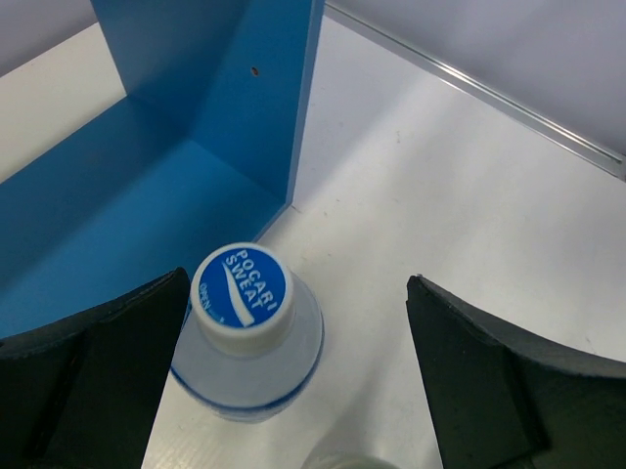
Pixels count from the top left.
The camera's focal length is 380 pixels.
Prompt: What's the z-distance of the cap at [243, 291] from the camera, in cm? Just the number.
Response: 10.8

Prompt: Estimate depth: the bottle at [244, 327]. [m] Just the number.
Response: 0.104

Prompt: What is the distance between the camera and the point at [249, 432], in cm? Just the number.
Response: 27.4

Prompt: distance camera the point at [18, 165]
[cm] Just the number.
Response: 33.8

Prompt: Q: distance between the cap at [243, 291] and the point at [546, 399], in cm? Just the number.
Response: 7.5

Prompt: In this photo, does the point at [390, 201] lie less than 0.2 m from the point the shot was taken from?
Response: no

